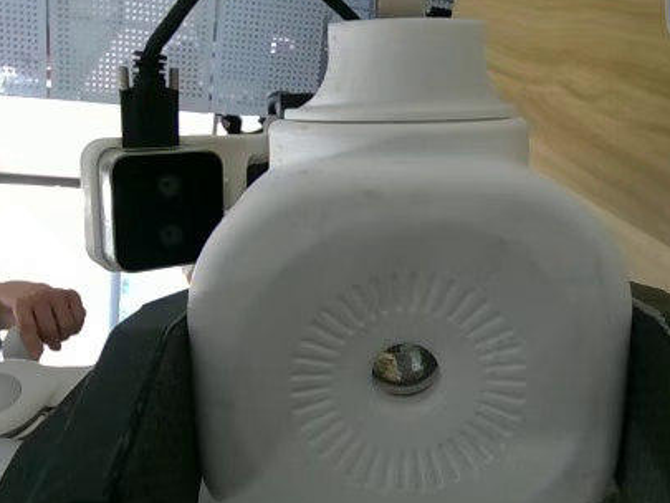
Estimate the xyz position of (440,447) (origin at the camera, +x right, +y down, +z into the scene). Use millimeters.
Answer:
(14, 26, 87)

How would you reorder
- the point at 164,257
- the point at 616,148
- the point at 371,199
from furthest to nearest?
the point at 616,148 → the point at 164,257 → the point at 371,199

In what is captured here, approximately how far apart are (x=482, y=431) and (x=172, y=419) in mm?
40

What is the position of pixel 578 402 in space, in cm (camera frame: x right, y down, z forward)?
(3.1, 1.9, 8.2)

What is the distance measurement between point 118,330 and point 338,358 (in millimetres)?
28

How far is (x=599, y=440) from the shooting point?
8.4 centimetres

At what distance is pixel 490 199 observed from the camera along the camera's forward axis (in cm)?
7.7

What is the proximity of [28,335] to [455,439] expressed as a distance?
93.6 cm

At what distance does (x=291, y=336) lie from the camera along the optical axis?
81 mm

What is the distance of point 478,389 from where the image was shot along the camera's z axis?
3.32 inches

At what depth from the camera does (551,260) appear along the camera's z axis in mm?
78

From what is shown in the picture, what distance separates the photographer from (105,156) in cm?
21.1

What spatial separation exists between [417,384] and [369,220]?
0.083 ft

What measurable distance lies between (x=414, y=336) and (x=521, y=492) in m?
0.03

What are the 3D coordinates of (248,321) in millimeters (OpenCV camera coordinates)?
(-11, 9, 80)

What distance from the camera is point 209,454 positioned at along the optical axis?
3.41 inches

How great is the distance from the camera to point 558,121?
48.8 cm

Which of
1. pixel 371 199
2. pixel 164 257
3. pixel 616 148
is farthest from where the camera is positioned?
pixel 616 148

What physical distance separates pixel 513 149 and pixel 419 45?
0.060ft

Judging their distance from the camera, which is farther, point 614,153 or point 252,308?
point 614,153

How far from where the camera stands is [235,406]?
84mm

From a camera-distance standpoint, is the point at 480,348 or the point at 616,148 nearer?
the point at 480,348
